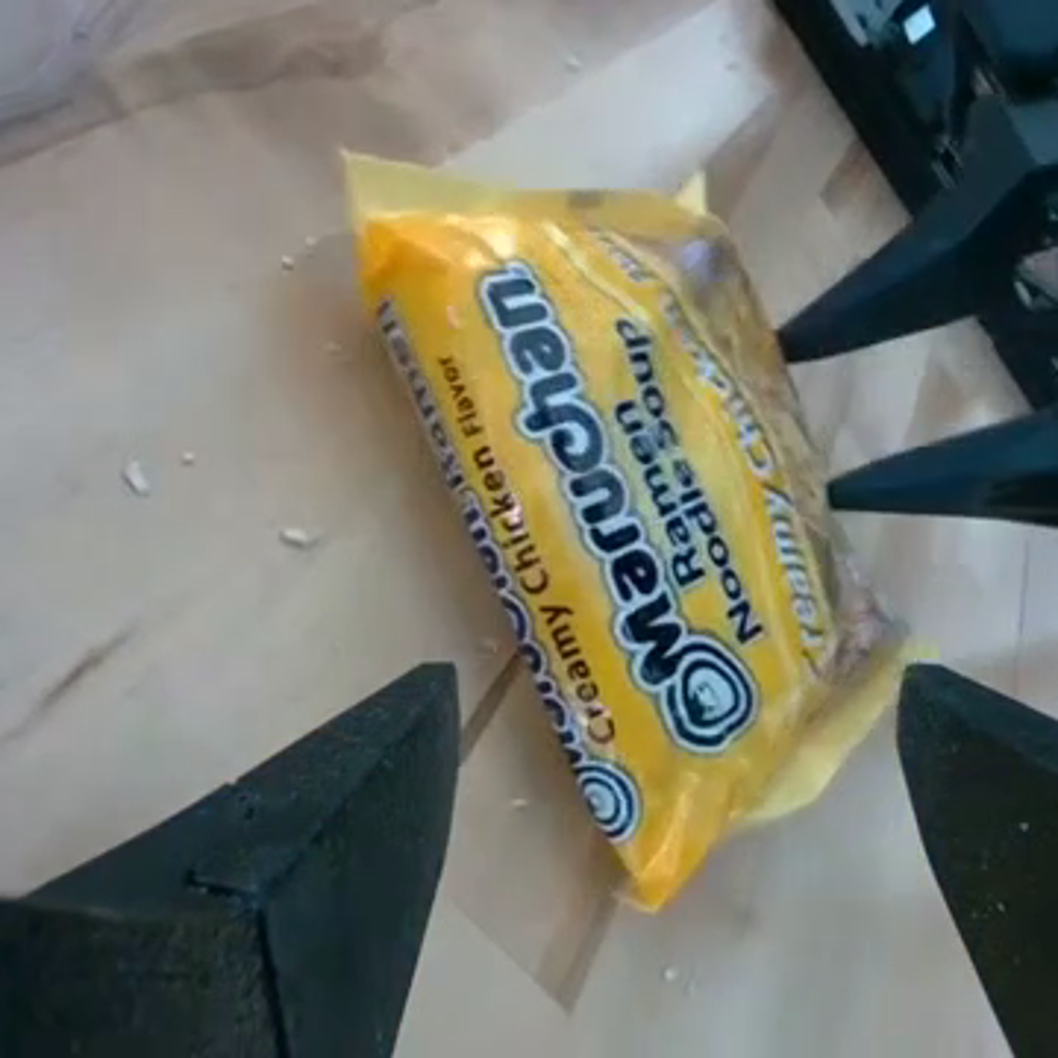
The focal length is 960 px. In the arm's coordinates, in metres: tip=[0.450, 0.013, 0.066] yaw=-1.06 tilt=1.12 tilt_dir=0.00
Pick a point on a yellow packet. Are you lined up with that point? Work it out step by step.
Yellow packet: pixel (565, 304)
Going straight down, the gripper lands at: (350, 821)
Gap right in the picture ≈ 0.011 m
Gap up in the picture ≈ 0.095 m
Picture right, in the arm's axes = (cos(yaw), sin(yaw)) = (cos(-1.06), sin(-1.06)) = (0.489, -0.872)
Picture up, in the arm's axes = (-sin(yaw), cos(yaw)) = (0.872, 0.489)
Move = gap right × picture right + gap up × picture up = 0.011 × (0.489, -0.872) + 0.095 × (0.872, 0.489) = (0.088, 0.037) m
New position = tip + move = (0.450, 0.013) + (0.088, 0.037) = (0.538, 0.050) m
Length of the move = √(0.088² + 0.037²) = 0.095 m
Lined up (within 0.02 m)? 0.095 ≥ 0.02, so no
